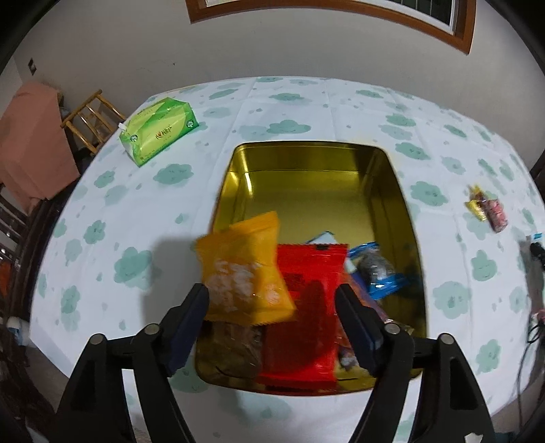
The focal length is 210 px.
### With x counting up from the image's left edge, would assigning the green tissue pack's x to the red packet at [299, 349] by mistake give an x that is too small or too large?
too small

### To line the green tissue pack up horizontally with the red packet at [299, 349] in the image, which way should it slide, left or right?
right

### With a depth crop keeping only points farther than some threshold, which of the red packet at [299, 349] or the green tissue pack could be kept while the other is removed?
the green tissue pack

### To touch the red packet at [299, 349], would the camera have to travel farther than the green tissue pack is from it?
no

